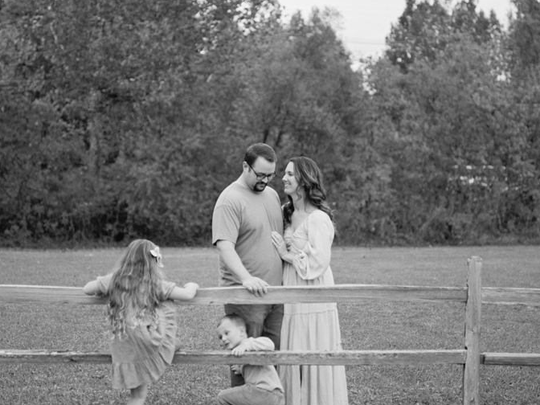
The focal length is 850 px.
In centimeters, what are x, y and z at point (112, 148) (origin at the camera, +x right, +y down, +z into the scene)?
(-541, -186, 2884)

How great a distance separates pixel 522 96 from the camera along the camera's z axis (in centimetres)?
3183

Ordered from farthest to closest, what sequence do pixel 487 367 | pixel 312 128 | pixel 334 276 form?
pixel 312 128 → pixel 334 276 → pixel 487 367

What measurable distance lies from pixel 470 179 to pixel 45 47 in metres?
15.5

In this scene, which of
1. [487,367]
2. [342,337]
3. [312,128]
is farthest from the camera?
[312,128]

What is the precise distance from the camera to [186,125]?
2953cm

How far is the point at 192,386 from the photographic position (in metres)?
8.14

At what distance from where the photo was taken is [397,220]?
30207 millimetres

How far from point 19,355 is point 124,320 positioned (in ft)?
2.84

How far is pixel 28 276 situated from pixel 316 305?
11813 mm

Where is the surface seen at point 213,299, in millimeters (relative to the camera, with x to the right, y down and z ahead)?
(-395, 674, 5930)

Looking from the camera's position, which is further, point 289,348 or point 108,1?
point 108,1

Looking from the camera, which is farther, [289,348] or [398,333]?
[398,333]

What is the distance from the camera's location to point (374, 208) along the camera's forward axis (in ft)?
99.7

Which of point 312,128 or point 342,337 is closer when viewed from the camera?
point 342,337

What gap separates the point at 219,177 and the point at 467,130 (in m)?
9.10

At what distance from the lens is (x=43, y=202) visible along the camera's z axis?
26631 mm

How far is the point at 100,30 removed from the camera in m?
27.6

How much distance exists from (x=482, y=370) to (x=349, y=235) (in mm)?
20339

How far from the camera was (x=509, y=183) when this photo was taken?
101 ft

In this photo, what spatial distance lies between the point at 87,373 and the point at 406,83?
28243mm

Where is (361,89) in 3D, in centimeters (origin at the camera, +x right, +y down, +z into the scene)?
(388, -481, 3608)

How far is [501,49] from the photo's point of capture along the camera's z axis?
3590 centimetres
